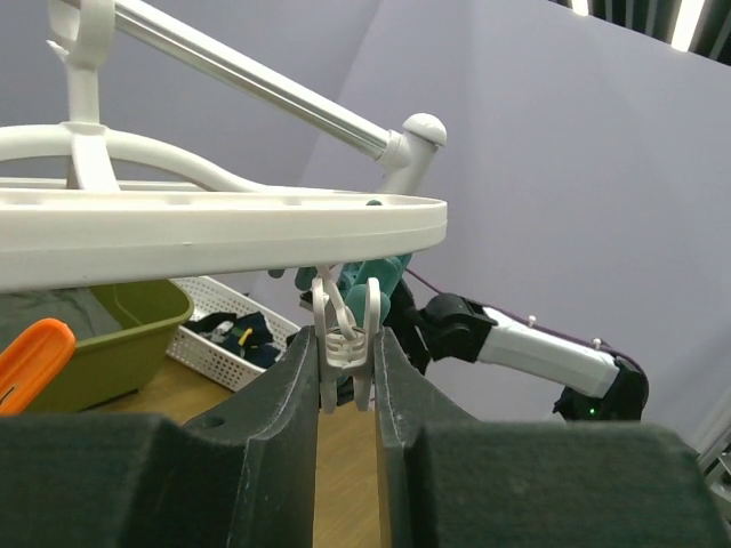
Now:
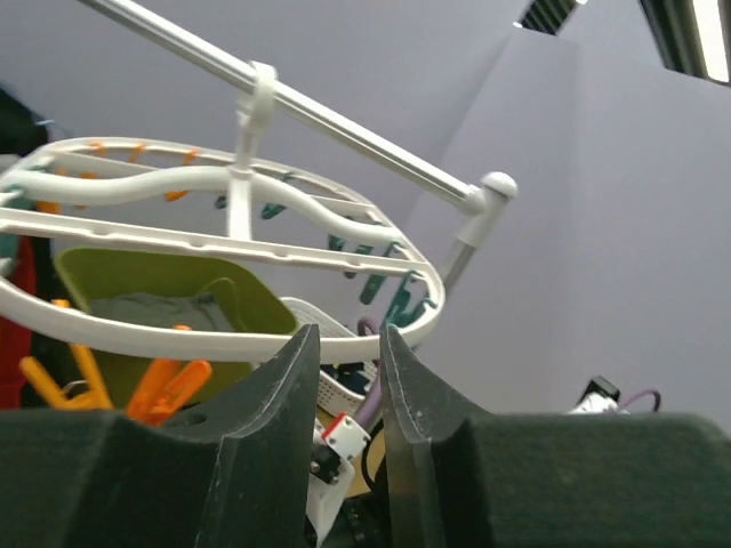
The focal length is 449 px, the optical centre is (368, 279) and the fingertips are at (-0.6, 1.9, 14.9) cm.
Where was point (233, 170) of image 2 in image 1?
[73, 124]
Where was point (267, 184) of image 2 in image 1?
[128, 139]
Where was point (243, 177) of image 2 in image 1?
[92, 131]
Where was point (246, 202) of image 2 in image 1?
[103, 162]
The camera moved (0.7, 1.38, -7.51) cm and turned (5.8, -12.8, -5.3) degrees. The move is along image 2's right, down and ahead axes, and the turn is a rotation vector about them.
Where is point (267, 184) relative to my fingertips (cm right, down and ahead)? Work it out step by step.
Same point in image 1: (128, 139)
Lens distortion: too large to triangulate
Estimated depth ≈ 38.1 cm
Right of the camera = (x - centre x) × depth / focal length = (267 - 368) × 38.1 / 449 = -8.6 cm
Down from the camera = (y - centre y) × depth / focal length = (184 - 279) × 38.1 / 449 = -8.1 cm
Offset = (right, down, depth) - fingertips = (-8.6, -8.1, 38.1) - (-0.6, 1.9, 14.9) = (-8.0, -10.0, 23.2) cm
Between the fingers? no
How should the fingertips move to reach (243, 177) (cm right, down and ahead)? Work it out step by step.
Same point in image 1: (92, 131)
Lens distortion: too large to triangulate
Estimated depth ≈ 37.4 cm
Right of the camera = (x - centre x) × depth / focal length = (243 - 368) × 37.4 / 449 = -10.4 cm
Down from the camera = (y - centre y) × depth / focal length = (177 - 279) × 37.4 / 449 = -8.5 cm
Offset = (right, down, depth) - fingertips = (-10.4, -8.5, 37.4) - (-0.6, 1.9, 14.9) = (-9.8, -10.4, 22.5) cm
Between the fingers? no
